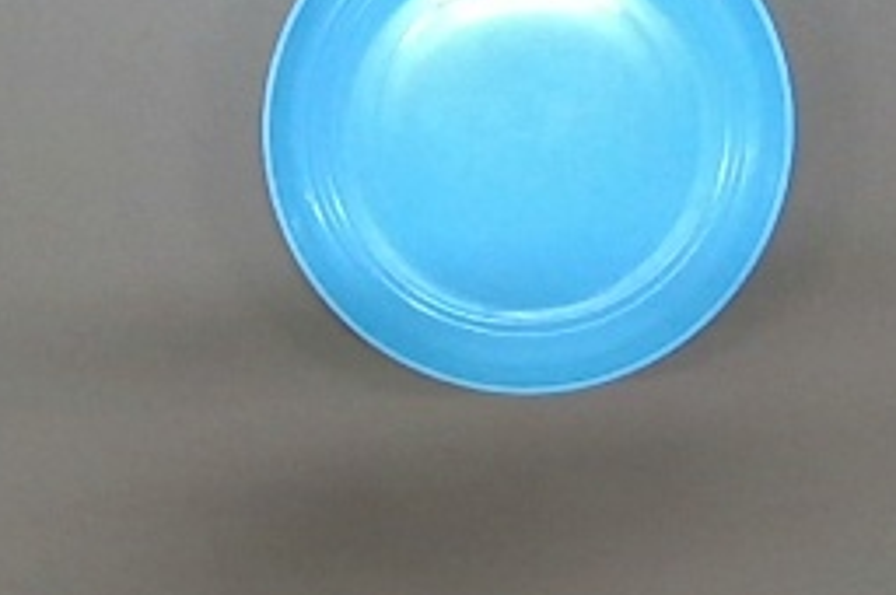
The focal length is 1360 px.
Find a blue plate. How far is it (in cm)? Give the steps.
Position in the image: (526, 89)
Opposite edges: (267, 127), (792, 127)
Apparent span = 792 − 267 = 525 px
Physical span ≈ 19.6 cm
Depth = focal length × physical span / apparent span = 1360 × 19.6 / 525 = 50.8 cm
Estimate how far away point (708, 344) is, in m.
0.545
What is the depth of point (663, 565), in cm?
56.1
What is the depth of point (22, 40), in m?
0.524
